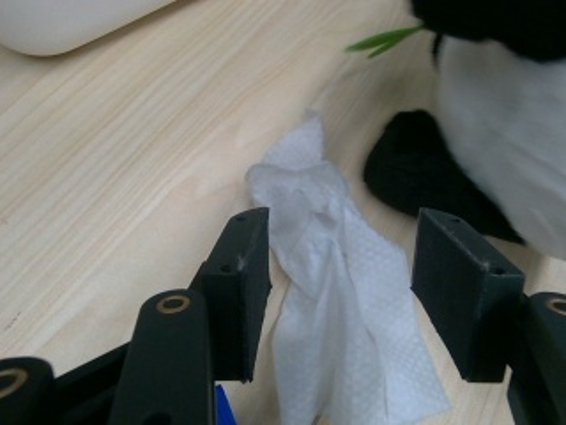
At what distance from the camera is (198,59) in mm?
236

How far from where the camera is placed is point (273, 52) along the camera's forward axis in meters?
0.239

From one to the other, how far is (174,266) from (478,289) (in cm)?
14.7

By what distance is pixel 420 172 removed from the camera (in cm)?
18.0

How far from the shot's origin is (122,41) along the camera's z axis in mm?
242

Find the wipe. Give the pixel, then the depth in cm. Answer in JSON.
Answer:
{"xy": [336, 300], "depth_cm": 17.3}

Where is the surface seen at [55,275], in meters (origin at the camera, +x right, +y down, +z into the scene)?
(-0.105, 0.029, 0.185)

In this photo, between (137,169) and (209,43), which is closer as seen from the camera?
(137,169)

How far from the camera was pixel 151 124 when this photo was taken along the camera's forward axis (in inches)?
8.57

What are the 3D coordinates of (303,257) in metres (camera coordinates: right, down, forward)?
(0.010, 0.021, 0.181)

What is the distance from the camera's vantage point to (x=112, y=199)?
20.0 cm

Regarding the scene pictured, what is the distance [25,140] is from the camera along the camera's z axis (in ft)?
0.702

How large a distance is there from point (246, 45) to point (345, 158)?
0.325 feet

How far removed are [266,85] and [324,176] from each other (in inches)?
2.80

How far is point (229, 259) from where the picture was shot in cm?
7.7

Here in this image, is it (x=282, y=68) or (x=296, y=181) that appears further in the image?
(x=282, y=68)

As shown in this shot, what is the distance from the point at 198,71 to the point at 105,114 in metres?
0.058

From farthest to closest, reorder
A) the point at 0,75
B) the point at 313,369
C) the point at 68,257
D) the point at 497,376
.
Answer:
the point at 0,75 > the point at 68,257 > the point at 313,369 > the point at 497,376
